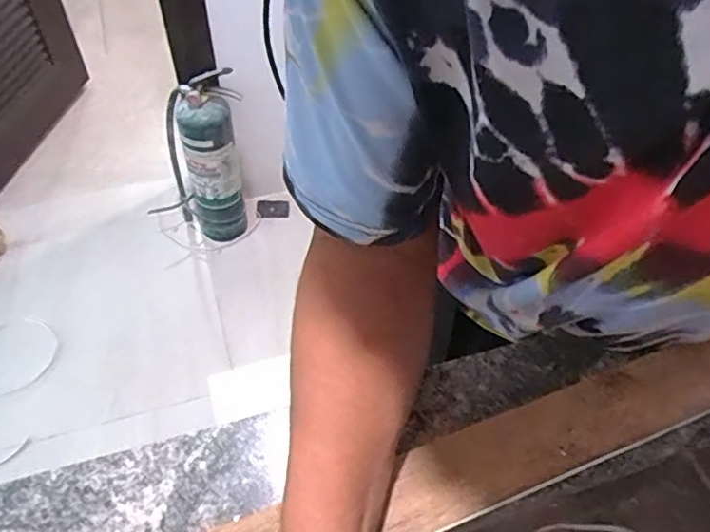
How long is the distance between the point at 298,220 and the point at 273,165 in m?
0.166

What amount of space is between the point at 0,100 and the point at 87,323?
2.529 ft

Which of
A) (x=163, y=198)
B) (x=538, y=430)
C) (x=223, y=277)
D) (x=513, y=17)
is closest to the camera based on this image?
(x=513, y=17)

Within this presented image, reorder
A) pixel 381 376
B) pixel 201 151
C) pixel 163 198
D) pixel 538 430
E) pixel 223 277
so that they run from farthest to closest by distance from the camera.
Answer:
pixel 163 198 → pixel 223 277 → pixel 201 151 → pixel 538 430 → pixel 381 376

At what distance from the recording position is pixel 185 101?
1288 millimetres

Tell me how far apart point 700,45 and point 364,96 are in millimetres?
139

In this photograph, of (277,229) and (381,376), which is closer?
(381,376)

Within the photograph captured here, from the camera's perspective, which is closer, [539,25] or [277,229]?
[539,25]

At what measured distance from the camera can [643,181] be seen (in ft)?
0.812

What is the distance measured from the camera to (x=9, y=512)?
1.111 ft

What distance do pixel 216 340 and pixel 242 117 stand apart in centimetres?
55.3

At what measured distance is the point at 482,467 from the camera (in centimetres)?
36.1

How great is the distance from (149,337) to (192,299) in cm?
14.7

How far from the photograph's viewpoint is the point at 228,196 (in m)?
1.483

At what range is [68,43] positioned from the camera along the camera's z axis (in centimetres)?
189.3

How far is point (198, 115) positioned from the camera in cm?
130.1

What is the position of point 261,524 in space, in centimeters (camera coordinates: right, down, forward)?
(-5.4, 14.9, 33.6)

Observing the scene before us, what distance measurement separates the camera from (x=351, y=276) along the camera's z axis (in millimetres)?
351

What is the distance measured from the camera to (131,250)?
1561 mm

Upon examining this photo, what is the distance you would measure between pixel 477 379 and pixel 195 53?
1152mm

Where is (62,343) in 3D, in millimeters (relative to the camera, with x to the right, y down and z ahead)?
(-702, 186, 1376)

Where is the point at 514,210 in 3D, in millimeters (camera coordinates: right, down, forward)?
(77, -27, 287)
